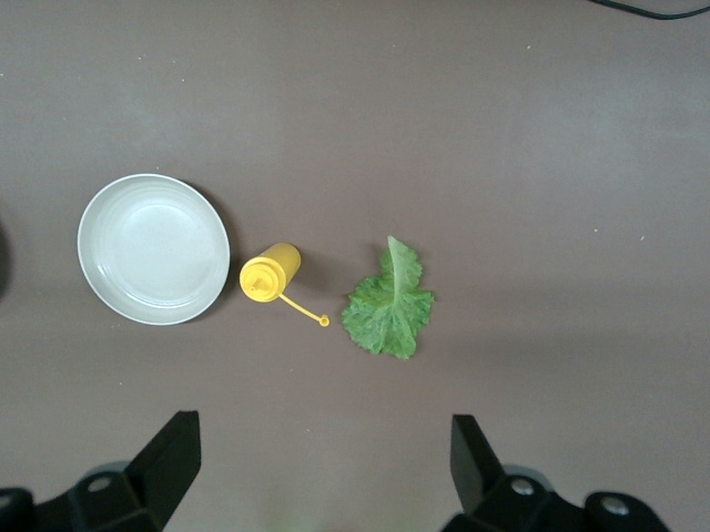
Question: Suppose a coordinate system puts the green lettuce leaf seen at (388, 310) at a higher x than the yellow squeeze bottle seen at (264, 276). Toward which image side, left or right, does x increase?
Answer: right

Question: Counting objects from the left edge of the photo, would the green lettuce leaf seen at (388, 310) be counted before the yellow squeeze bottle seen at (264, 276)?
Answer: no

